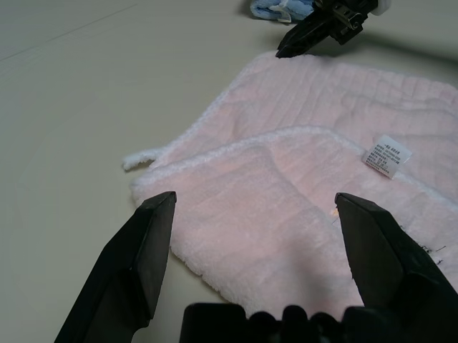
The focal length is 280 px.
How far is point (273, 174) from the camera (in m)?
0.23
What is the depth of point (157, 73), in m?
0.34
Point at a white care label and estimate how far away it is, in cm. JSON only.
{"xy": [386, 155], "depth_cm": 22.9}
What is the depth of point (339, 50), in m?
0.38
